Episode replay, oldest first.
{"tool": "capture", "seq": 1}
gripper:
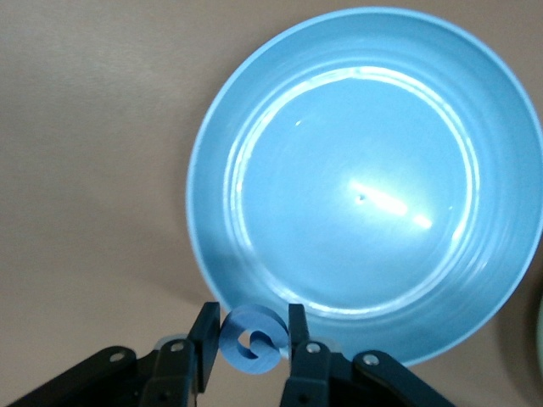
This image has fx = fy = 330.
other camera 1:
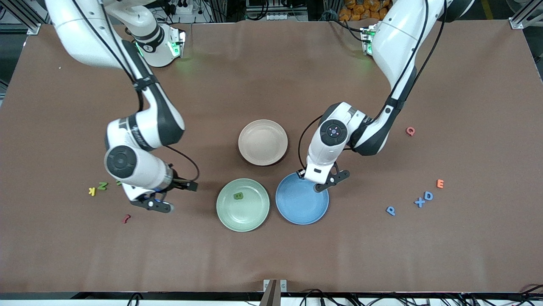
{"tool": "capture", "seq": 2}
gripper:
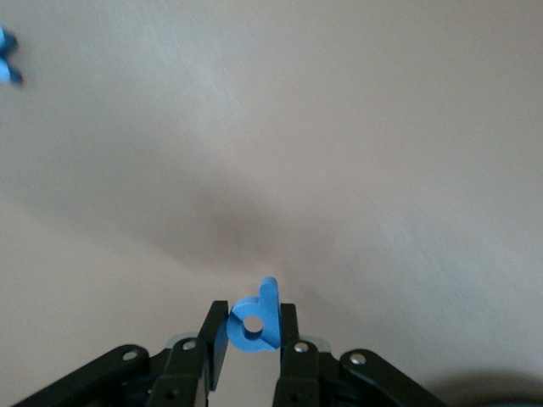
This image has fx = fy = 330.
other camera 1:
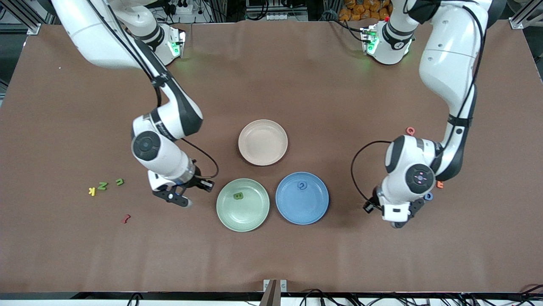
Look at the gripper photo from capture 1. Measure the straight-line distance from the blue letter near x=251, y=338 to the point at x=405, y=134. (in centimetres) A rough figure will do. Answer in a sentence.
The actual distance between the blue letter near x=251, y=338 and the point at x=405, y=134 is close to 14 centimeters.
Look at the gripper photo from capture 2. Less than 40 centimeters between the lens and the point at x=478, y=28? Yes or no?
Yes.
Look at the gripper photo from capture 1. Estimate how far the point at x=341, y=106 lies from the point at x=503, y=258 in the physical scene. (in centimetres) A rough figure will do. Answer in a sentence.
In the real scene, the point at x=503, y=258 and the point at x=341, y=106 are separated by 13 centimeters, point to point.
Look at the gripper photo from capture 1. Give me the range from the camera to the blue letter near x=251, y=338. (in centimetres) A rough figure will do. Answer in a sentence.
Along the camera's viewing axis, the blue letter near x=251, y=338 is 15 centimeters out.
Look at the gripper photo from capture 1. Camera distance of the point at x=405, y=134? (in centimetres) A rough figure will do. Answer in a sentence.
The camera is separated from the point at x=405, y=134 by 19 centimeters.
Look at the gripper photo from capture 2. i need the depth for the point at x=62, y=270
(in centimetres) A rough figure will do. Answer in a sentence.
Judging by eye, the point at x=62, y=270 is 21 centimeters from the camera.
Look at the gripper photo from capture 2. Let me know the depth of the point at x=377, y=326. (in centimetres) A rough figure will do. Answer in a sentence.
From the lens, the point at x=377, y=326 is about 21 centimeters away.
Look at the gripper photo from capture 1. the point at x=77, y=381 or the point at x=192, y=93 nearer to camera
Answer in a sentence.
Between the point at x=77, y=381 and the point at x=192, y=93, the one closer to the camera is the point at x=77, y=381.
